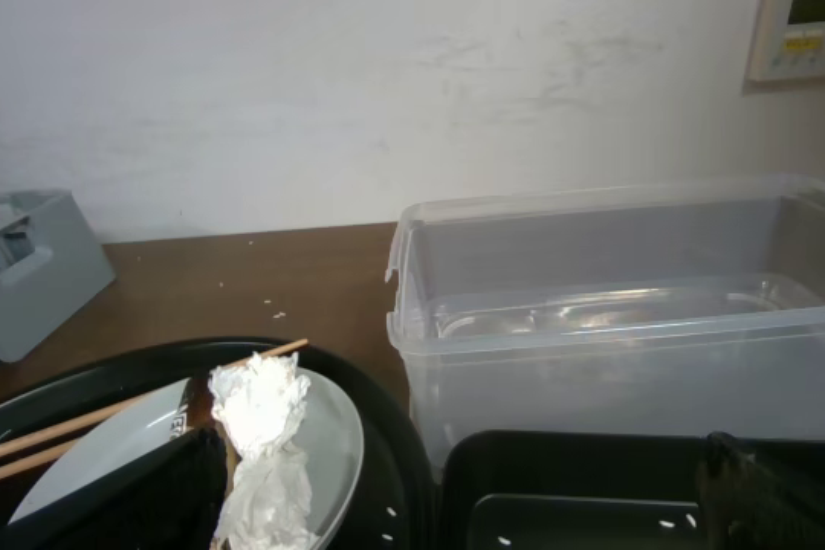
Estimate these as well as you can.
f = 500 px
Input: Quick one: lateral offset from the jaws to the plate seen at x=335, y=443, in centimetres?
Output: Left 7.8 cm.
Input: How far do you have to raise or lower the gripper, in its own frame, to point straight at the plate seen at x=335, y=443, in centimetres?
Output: Down 15.5 cm.
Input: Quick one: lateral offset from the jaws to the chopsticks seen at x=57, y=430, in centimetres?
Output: Left 27.1 cm.
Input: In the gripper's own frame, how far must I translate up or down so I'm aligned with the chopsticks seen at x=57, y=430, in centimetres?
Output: Down 16.1 cm.
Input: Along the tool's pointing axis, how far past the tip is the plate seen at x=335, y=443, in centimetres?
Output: About 16.5 cm.
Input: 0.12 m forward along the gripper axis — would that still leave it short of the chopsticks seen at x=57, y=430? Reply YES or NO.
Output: YES.
